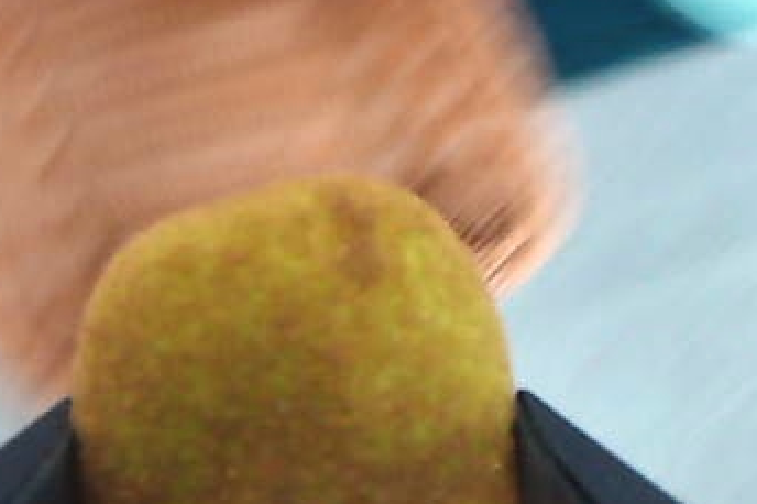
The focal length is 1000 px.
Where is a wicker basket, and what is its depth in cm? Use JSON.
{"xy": [172, 73], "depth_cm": 36.9}
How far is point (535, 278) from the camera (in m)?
0.371
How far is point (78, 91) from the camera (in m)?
0.370
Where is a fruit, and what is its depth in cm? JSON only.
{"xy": [291, 445], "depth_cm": 10.8}
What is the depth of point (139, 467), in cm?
10.9
